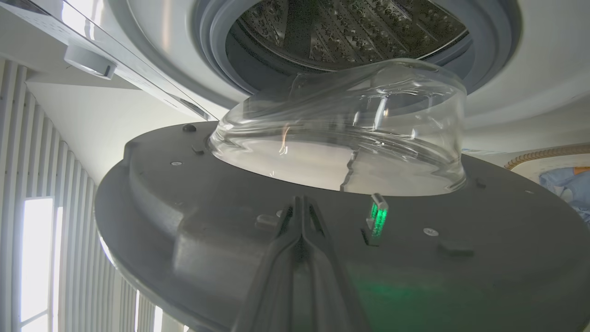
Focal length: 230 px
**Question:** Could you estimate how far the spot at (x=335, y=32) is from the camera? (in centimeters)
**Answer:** About 45.2 cm

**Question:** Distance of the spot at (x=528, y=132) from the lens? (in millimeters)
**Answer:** About 350 mm

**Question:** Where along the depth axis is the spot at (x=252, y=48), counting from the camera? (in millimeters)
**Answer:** About 329 mm

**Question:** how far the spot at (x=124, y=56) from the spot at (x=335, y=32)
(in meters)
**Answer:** About 0.367 m

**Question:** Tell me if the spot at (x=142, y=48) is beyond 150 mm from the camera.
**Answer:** Yes

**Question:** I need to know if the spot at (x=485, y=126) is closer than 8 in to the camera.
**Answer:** No

